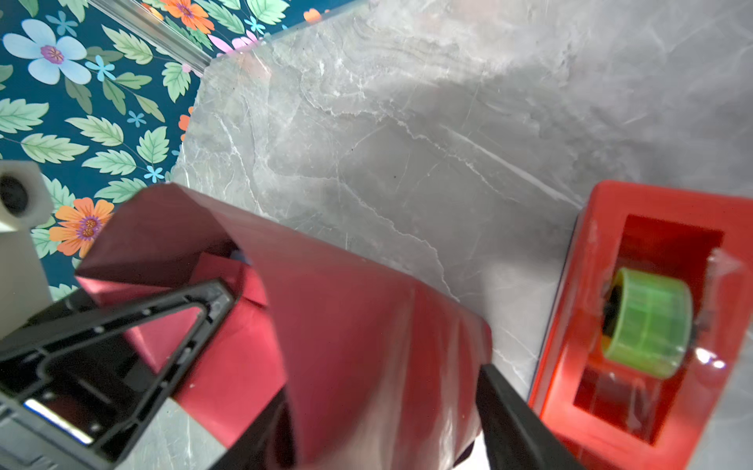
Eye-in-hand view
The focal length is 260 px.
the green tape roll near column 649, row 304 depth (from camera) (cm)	10
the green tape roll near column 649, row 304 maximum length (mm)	37
